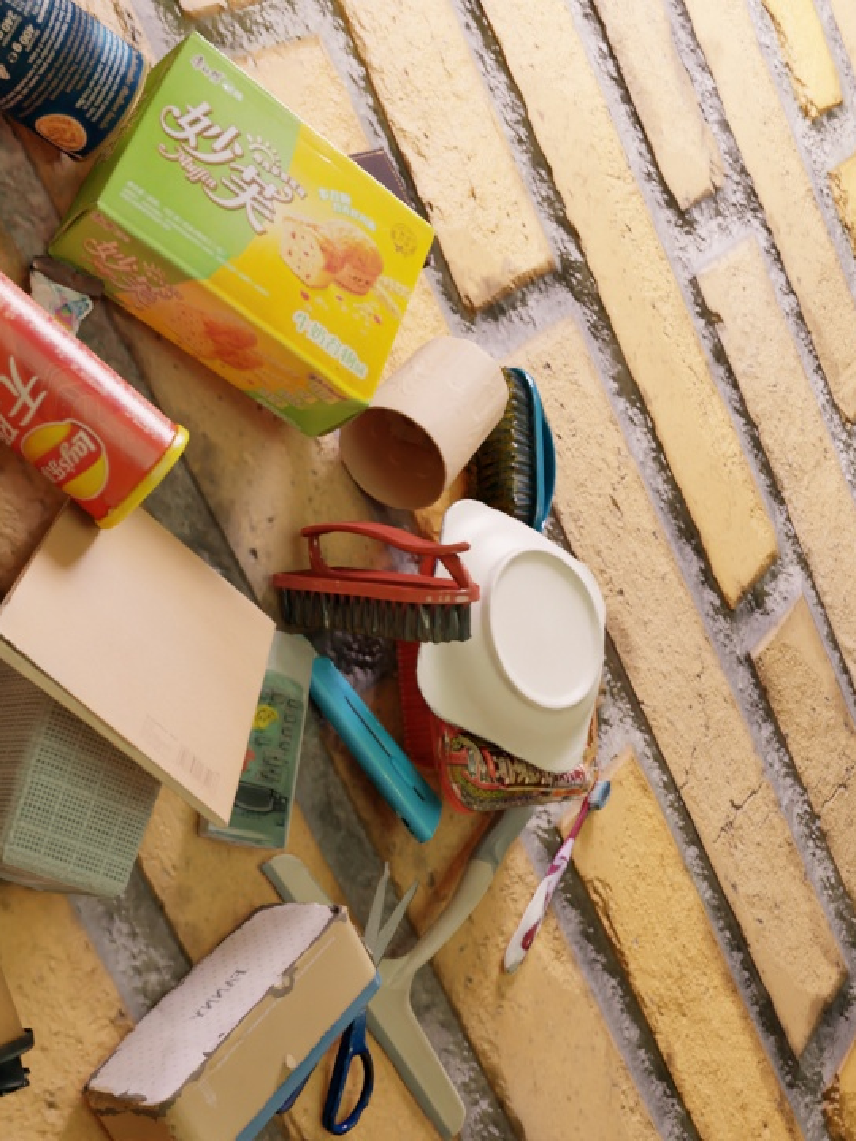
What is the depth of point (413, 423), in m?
0.972
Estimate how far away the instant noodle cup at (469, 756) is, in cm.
102.4
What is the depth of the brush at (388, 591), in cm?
91.4
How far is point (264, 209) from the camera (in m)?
0.876
